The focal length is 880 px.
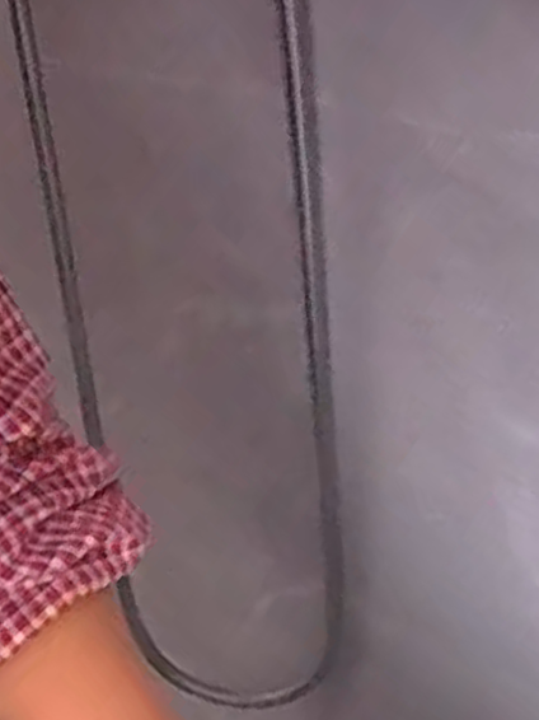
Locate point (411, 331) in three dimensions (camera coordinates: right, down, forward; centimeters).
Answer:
(8.5, -1.7, 52.9)

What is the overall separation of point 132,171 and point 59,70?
8.2cm

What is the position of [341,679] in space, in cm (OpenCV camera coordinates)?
(6.1, 27.1, 76.4)

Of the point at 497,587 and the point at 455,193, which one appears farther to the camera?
the point at 497,587

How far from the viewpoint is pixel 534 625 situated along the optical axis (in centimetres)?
58.9

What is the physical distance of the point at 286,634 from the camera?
2.535ft

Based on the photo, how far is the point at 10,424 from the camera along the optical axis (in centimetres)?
28.4

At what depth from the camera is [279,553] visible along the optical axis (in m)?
0.746

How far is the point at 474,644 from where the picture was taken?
25.14 inches

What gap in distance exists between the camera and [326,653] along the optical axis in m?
0.760

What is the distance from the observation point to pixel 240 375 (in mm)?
675

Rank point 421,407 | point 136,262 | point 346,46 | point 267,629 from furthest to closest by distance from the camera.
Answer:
point 267,629, point 136,262, point 421,407, point 346,46

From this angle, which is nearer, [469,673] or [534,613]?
[534,613]

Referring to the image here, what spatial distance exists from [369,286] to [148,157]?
0.180m

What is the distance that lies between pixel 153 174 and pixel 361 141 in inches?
6.99

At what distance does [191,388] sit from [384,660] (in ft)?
0.874

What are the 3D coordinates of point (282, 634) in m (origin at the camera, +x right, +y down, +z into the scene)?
(0.011, 0.236, 0.774)

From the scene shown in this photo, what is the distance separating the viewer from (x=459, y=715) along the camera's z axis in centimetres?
69.9

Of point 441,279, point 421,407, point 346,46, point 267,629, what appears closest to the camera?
point 346,46

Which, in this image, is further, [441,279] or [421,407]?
[421,407]

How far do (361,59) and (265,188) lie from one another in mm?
152

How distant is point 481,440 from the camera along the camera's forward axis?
53.4 cm

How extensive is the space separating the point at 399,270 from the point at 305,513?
0.890ft
